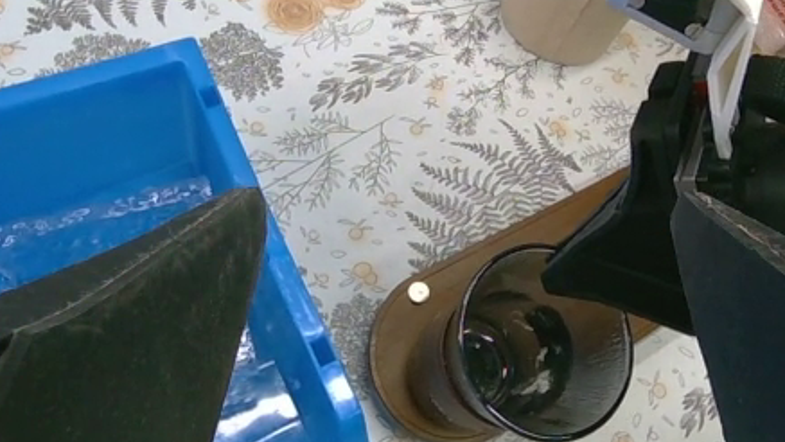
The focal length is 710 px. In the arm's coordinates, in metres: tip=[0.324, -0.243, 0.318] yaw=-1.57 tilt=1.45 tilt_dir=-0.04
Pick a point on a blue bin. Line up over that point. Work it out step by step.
Blue bin: at (45, 171)
Going straight down, the gripper lands at: (346, 388)
Gap right in the picture ≈ -0.160 m
Gap up in the picture ≈ 0.109 m
Picture right, in the arm's axes = (cos(yaw), sin(yaw)) = (cos(-1.57), sin(-1.57)) = (0.001, -1.000)
Picture up, in the arm's axes = (-sin(yaw), cos(yaw)) = (1.000, 0.001)
Move = gap right × picture right + gap up × picture up = -0.160 × (0.001, -1.000) + 0.109 × (1.000, 0.001) = (0.109, 0.160) m
Goal = tip + move = (0.324, -0.243) + (0.109, 0.160) = (0.433, -0.083) m
Distance to move = √(0.109² + 0.160²) = 0.194 m
Lined up already (within 0.02 m)? 0.194 ≥ 0.02, so no
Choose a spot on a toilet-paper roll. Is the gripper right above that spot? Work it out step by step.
Toilet-paper roll: at (555, 13)
Going straight down, the gripper lands at: (346, 388)
Gap right in the picture ≈ 0.129 m
Gap up in the picture ≈ 0.279 m
Picture right, in the arm's axes = (cos(yaw), sin(yaw)) = (cos(-1.57), sin(-1.57)) = (0.001, -1.000)
Picture up, in the arm's axes = (-sin(yaw), cos(yaw)) = (1.000, 0.001)
Move = gap right × picture right + gap up × picture up = 0.129 × (0.001, -1.000) + 0.279 × (1.000, 0.001) = (0.279, -0.129) m
Goal = tip + move = (0.324, -0.243) + (0.279, -0.129) = (0.603, -0.372) m
Distance to move = √(0.279² + (-0.129)²) = 0.307 m
Lined up (within 0.02 m)? 0.307 ≥ 0.02, so no
